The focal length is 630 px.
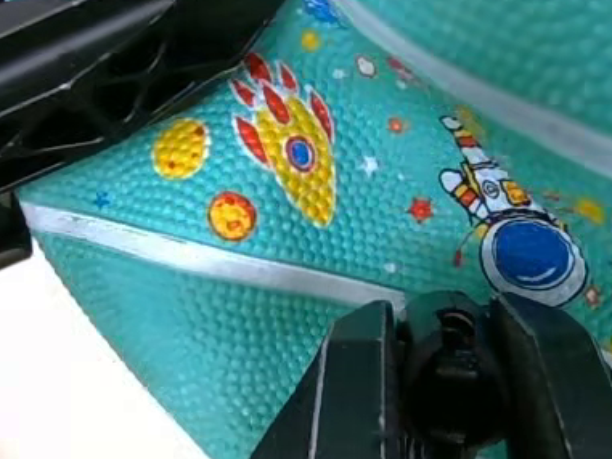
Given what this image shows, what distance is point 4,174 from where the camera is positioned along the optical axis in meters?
0.12

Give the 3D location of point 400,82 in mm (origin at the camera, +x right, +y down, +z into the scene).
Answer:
(17, -26, 113)

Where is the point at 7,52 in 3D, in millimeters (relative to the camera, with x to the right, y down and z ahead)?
(-45, -27, 103)

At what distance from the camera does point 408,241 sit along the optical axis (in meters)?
0.12

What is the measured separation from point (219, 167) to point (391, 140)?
3.2 cm

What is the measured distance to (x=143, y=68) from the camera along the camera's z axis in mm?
106

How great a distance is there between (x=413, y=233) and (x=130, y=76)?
5.5 cm

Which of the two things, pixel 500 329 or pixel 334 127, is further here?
pixel 334 127

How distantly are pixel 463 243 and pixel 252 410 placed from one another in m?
0.05

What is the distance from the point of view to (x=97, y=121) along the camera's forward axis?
10.8 cm

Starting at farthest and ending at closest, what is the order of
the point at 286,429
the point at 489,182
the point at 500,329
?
the point at 489,182 → the point at 500,329 → the point at 286,429

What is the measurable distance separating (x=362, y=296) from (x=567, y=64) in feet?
0.20

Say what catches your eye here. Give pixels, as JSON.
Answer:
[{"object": "small black needle fitting", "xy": [447, 374]}]

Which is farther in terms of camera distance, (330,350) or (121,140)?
(121,140)

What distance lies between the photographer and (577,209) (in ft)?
0.27

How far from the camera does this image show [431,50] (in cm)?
8.6

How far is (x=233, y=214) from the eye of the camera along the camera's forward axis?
0.388 ft

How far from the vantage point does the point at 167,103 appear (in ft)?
0.37
